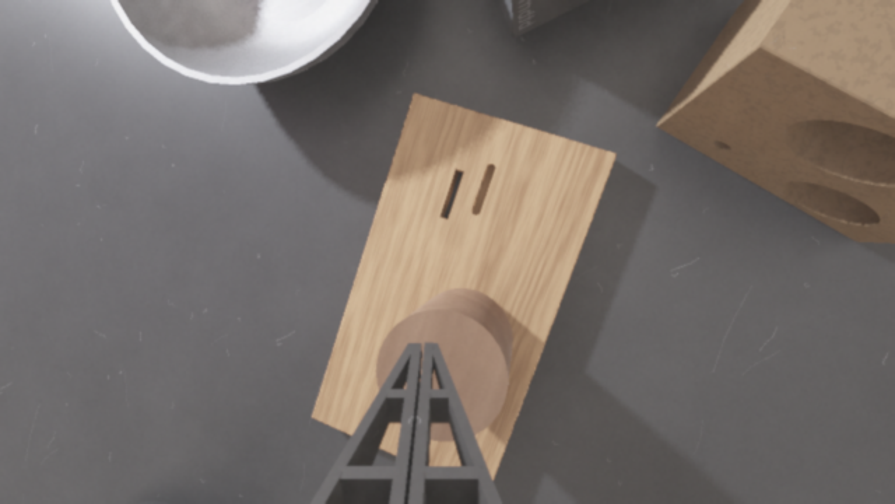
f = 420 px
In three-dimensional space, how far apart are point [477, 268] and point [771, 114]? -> Approximately 133 millimeters.
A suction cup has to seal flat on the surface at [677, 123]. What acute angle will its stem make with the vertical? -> Approximately 90 degrees.
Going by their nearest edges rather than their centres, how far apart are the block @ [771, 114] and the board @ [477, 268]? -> Approximately 25 millimeters.
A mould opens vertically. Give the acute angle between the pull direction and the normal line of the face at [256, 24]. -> Approximately 5 degrees.
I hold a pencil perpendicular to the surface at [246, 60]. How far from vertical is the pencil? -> Approximately 44 degrees.
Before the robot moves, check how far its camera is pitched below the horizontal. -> Approximately 79 degrees.
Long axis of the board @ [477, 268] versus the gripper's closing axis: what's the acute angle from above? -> Approximately 71 degrees.
